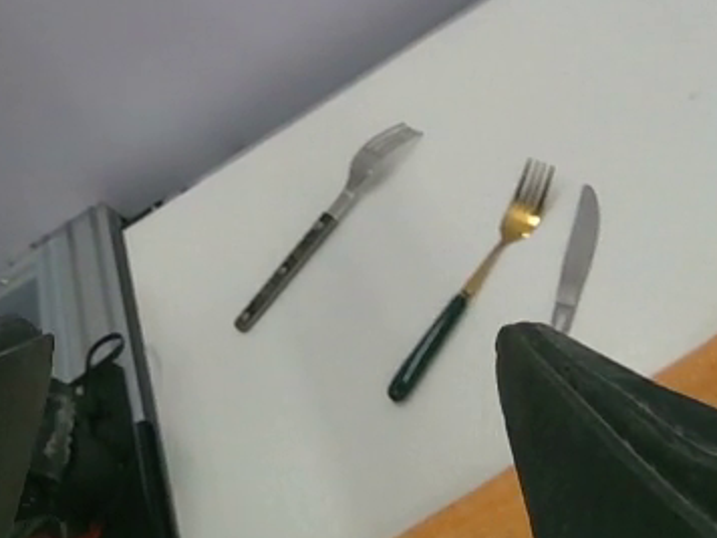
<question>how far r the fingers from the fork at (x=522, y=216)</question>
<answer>436 millimetres</answer>
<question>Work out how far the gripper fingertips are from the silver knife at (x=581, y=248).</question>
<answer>419 millimetres</answer>
